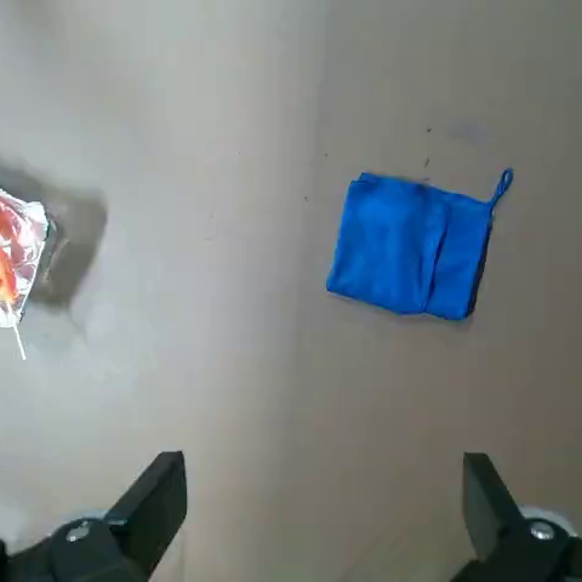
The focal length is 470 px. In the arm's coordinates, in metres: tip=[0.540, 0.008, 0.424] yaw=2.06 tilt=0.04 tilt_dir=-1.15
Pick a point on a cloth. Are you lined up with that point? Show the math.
Cloth: pixel (412, 239)
Spot straight below the gripper: (361, 300)
Error right in the image ≈ 0.060 m
Error up in the image ≈ 0.071 m
Image right, in the arm's axes = (cos(yaw), sin(yaw)) = (cos(2.06), sin(2.06)) = (-0.470, 0.883)
Image up, in the arm's axes = (-sin(yaw), cos(yaw)) = (-0.883, -0.470)
Move = error right · image right + error up · image up = 0.060 · (-0.470, 0.883) + 0.071 · (-0.883, -0.470) = (-0.091, 0.020) m
New position = tip + move = (0.540, 0.008) + (-0.091, 0.020) = (0.449, 0.028) m
Length of the move = √((-0.091)² + 0.020²) = 0.093 m
Lined up (within 0.02 m)? 0.093 ≥ 0.02, so no
